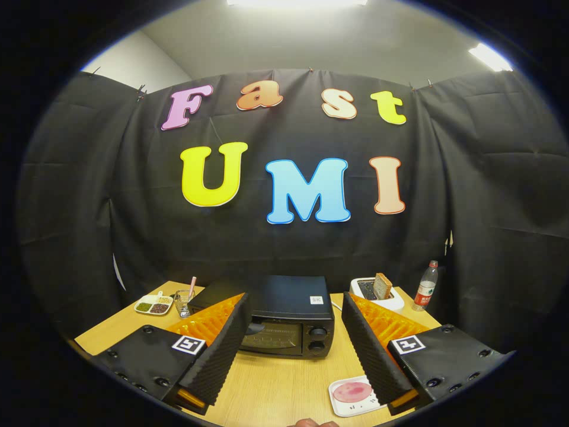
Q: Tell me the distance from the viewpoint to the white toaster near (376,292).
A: 44.4 cm
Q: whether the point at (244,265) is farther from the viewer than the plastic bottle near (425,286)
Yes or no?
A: yes
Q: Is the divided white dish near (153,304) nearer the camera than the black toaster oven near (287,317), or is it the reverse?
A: the black toaster oven
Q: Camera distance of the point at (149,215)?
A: 72.9 cm
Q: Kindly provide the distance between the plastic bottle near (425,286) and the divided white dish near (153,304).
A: 94.5 cm
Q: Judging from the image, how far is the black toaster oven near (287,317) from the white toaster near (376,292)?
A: 28.2 cm
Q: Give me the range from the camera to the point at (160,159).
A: 72.7 cm
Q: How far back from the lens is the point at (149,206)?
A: 72.8 cm
